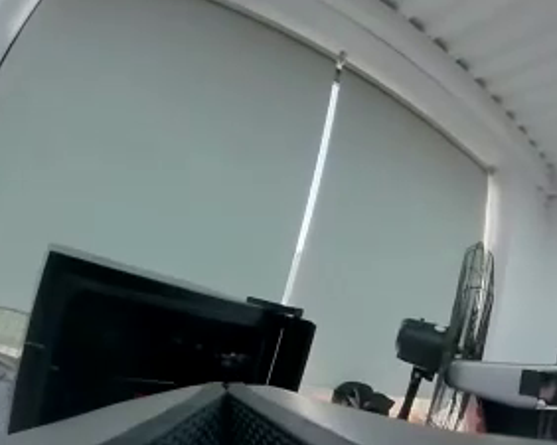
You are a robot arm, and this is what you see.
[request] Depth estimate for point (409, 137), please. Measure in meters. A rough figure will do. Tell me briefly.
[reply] 2.1 m from the camera.
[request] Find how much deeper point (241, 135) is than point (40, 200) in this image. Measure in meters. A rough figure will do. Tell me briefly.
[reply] 0.4 m.
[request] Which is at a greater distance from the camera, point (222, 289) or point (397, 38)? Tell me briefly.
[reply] Point (397, 38) is further.
